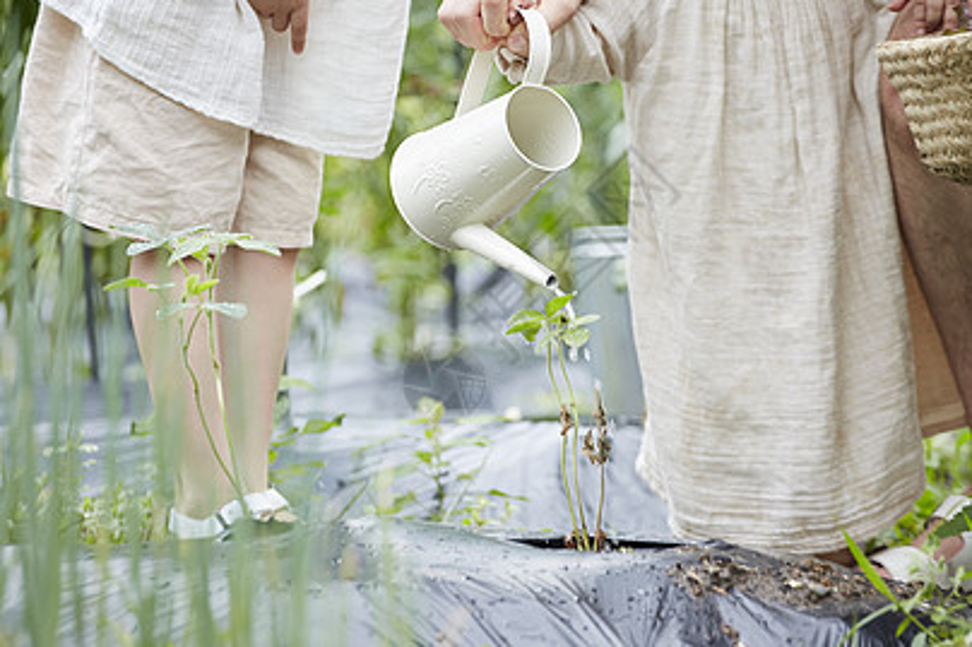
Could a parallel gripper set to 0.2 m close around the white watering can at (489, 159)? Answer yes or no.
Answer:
Yes.
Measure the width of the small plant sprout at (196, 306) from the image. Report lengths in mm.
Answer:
136 mm.
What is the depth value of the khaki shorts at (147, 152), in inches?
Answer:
70.6 in.
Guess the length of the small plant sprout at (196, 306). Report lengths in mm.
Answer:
206 mm.
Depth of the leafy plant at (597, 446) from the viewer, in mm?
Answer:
1662 mm.
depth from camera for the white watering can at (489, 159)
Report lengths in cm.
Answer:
159.5 cm.
